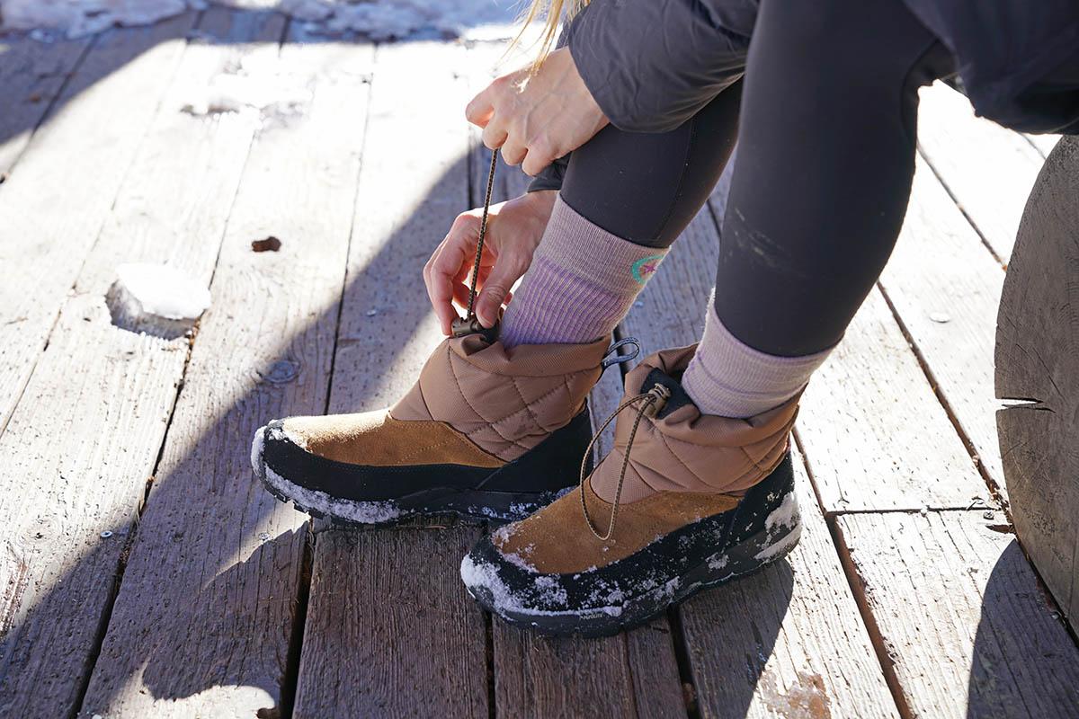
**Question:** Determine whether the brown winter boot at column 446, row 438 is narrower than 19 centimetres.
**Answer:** yes

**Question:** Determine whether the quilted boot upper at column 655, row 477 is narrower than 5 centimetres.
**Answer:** no

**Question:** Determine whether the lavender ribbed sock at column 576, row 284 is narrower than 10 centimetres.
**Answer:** yes

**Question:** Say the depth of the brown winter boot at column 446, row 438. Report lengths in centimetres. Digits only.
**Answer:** 113.0

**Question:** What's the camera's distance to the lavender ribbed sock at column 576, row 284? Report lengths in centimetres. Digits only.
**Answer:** 109.0

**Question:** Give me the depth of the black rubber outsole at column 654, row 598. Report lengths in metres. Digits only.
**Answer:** 1.073

